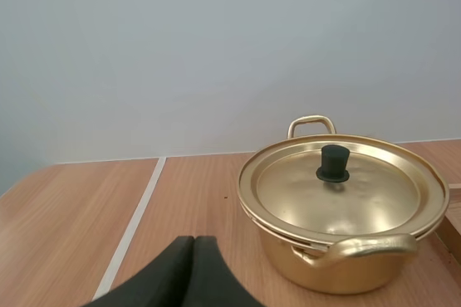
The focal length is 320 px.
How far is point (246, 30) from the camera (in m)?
0.410
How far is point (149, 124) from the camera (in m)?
0.483
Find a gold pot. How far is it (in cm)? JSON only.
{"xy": [341, 205], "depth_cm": 24.6}
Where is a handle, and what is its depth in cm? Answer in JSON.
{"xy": [402, 245], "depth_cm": 18.7}
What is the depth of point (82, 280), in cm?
30.0
